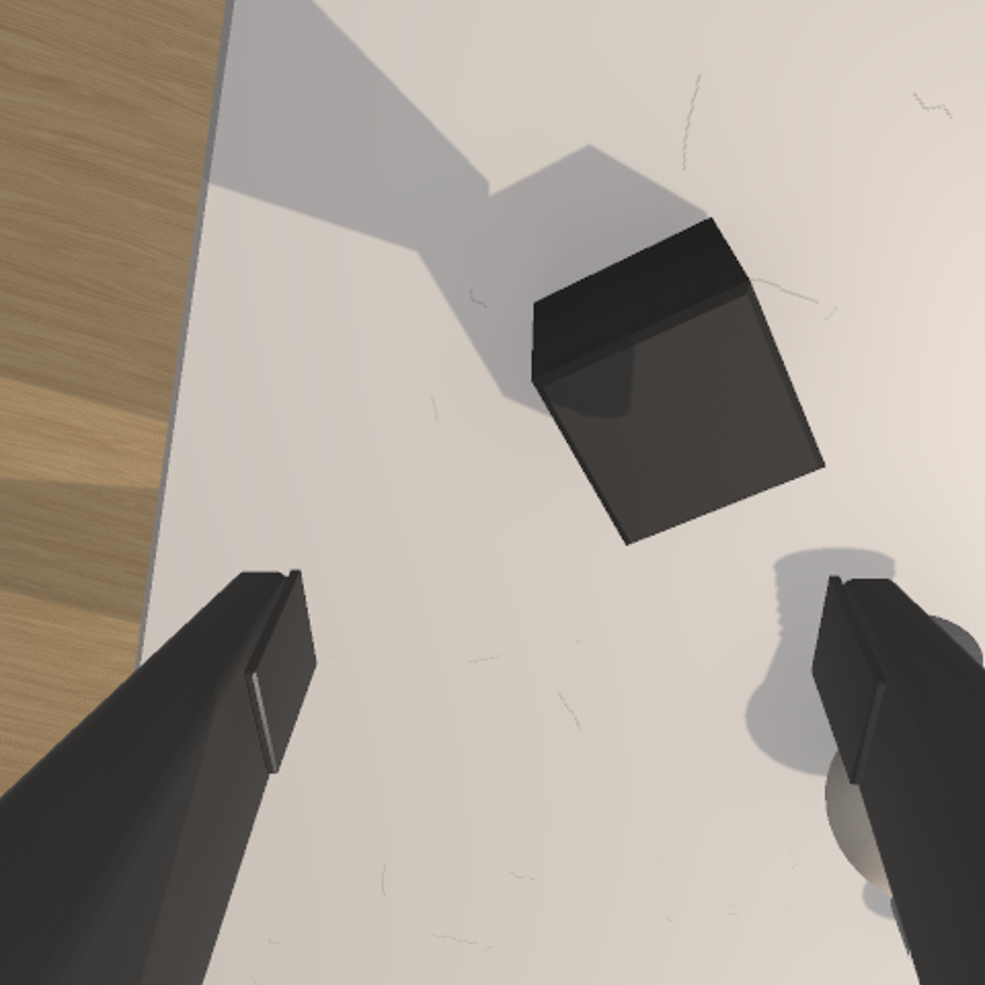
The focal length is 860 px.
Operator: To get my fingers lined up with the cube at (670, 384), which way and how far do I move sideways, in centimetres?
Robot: 1.7 cm right
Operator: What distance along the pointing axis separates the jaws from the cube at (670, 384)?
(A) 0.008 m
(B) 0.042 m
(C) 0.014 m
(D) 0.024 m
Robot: B
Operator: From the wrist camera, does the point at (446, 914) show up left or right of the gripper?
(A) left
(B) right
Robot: A
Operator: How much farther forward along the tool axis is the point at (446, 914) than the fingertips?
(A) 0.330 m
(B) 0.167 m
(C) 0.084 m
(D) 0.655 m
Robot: C
